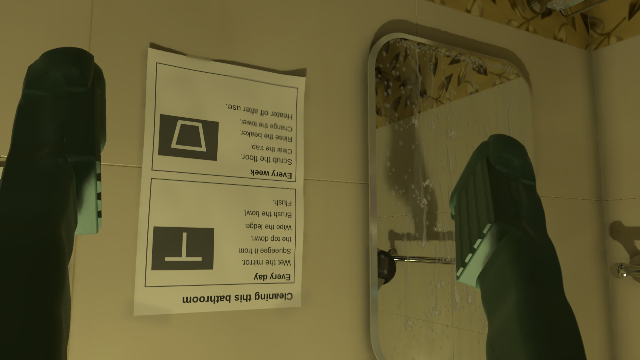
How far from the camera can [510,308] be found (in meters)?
0.10

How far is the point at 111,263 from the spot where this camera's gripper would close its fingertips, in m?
0.38

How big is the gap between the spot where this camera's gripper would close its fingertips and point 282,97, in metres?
0.43

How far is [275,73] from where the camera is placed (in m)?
0.56

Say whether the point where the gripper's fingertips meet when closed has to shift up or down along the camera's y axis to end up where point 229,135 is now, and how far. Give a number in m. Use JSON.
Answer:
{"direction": "up", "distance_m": 0.037}

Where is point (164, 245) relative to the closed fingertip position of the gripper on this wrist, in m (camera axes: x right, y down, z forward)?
(-0.151, 0.078, 0.342)

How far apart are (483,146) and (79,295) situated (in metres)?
0.42

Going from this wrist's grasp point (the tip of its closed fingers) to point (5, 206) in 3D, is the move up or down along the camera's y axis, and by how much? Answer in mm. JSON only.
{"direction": "down", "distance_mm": 17}

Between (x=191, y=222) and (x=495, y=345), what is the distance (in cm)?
43.2

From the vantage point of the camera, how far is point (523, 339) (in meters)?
0.09

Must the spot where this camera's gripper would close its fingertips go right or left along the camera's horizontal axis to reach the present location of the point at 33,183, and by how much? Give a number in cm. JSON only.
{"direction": "left", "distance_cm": 4.3}

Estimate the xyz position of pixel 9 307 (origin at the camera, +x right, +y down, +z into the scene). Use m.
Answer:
(-0.042, 0.017, 0.064)

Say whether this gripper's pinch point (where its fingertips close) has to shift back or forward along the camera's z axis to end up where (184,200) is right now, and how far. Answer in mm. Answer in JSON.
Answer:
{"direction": "forward", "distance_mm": 357}

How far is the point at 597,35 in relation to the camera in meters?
0.86

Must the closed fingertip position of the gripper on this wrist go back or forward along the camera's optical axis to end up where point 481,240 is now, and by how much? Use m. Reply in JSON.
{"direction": "back", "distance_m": 0.023}

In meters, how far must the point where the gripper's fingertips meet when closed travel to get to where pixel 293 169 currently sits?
0.42

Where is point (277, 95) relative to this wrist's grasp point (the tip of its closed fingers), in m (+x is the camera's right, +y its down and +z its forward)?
(-0.043, -0.087, 0.420)

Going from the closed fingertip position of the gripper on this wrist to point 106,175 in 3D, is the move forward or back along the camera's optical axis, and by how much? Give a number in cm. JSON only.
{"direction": "forward", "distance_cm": 32.5}

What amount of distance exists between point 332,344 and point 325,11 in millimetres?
412

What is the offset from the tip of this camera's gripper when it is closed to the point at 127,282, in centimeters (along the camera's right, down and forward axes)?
(-18.0, 11.2, 32.3)
